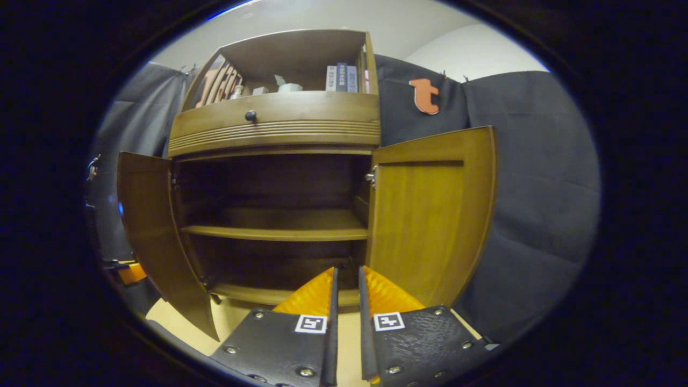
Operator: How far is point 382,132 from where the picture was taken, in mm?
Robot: 265
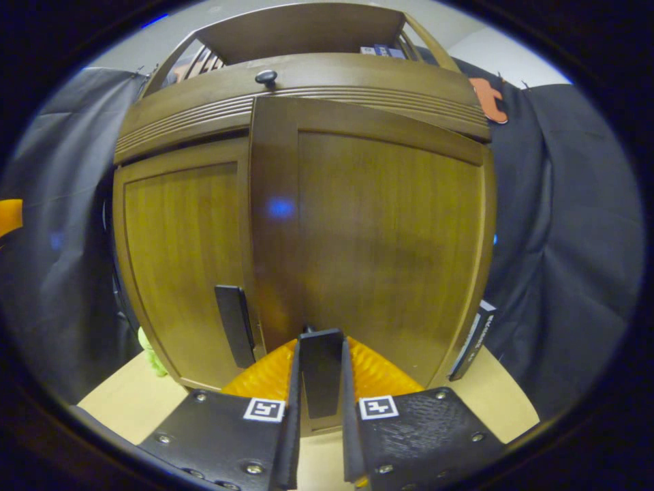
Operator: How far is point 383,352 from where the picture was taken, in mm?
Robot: 170
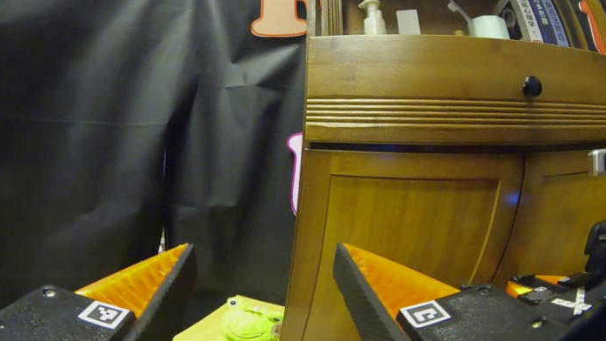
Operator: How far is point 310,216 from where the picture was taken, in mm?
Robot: 322
